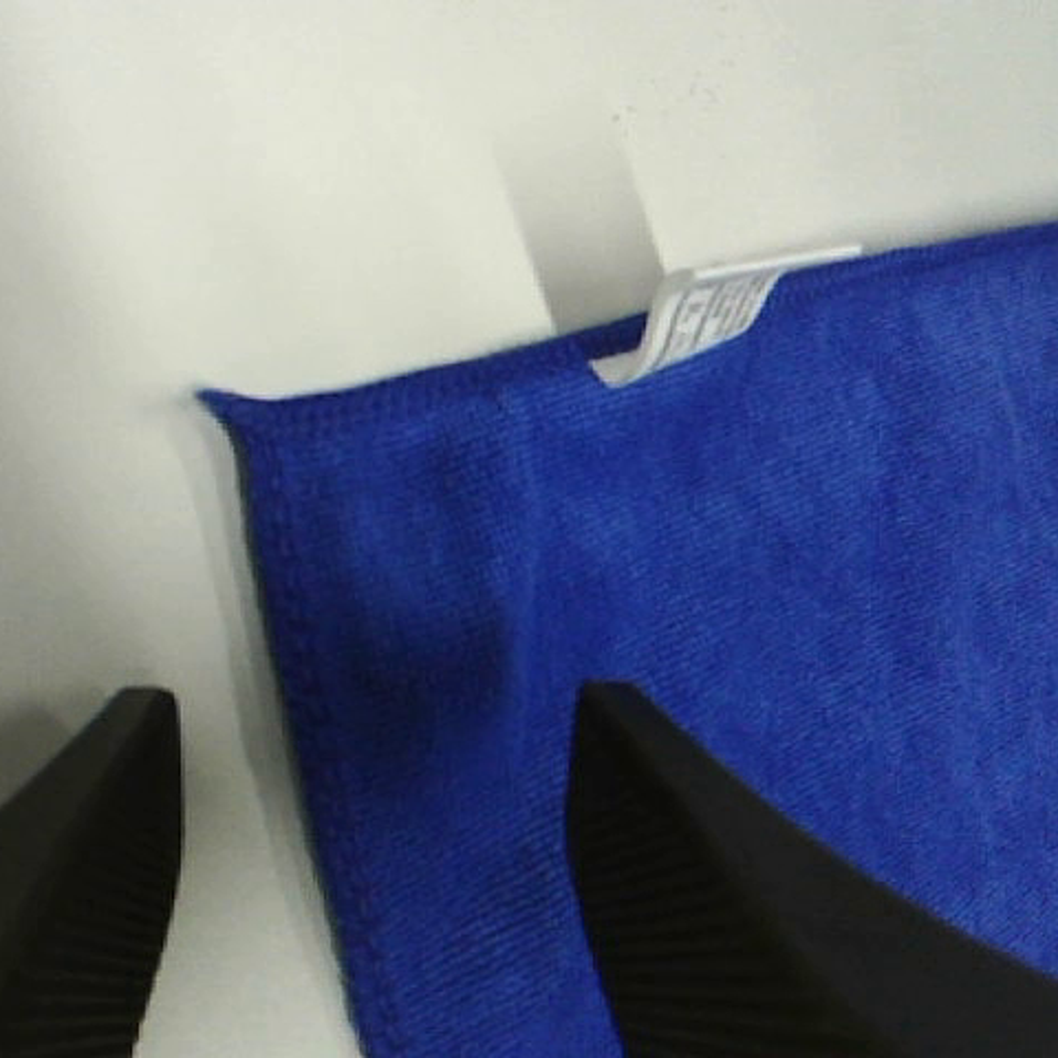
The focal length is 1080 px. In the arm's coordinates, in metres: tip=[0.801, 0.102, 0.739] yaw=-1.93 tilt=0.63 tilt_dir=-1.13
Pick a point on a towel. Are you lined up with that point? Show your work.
Towel: pixel (726, 616)
Spot straight below the gripper: (313, 747)
Gap right in the picture ≈ 0.069 m
Gap up in the picture ≈ 0.015 m
Picture right, in the arm's axes = (cos(yaw), sin(yaw)) = (cos(-1.93), sin(-1.93)) = (-0.352, -0.936)
Picture up, in the arm's axes = (-sin(yaw), cos(yaw)) = (0.936, -0.352)
Move = gap right * picture right + gap up * picture up = 0.069 * (-0.352, -0.936) + 0.015 * (0.936, -0.352) = (-0.010, -0.070) m
New position = tip + move = (0.801, 0.102) + (-0.010, -0.070) = (0.791, 0.032) m
Distance to move = sqrt((-0.010)^2 + (-0.070)^2) = 0.071 m
Lined up (within 0.02 m)? 0.071 >= 0.02, so no
